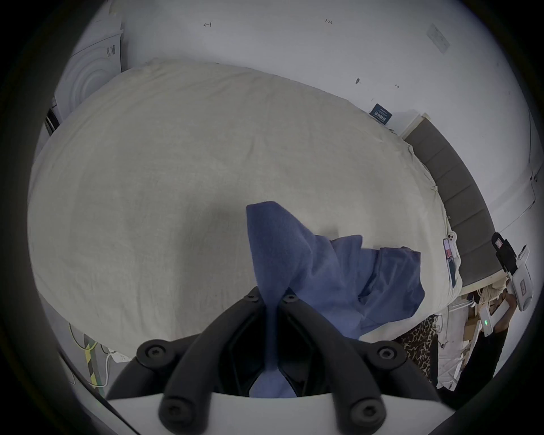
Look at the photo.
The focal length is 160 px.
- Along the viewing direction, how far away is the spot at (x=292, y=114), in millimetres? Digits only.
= 420
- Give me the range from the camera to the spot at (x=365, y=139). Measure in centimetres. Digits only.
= 53.2
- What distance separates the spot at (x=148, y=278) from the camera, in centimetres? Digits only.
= 15.6
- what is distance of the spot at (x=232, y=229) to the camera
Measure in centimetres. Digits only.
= 22.1
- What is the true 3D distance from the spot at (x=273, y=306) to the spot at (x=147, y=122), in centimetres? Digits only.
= 43.8
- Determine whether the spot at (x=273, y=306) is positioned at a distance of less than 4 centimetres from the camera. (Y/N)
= N
